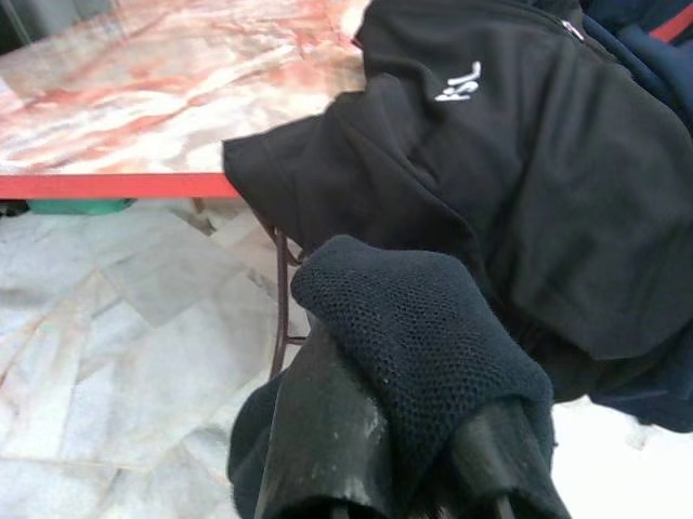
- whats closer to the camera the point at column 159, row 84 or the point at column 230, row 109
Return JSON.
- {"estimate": "point at column 230, row 109"}
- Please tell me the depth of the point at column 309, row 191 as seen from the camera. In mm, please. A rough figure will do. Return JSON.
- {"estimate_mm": 208}
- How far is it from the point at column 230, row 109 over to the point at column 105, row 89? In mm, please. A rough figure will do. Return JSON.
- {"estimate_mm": 152}
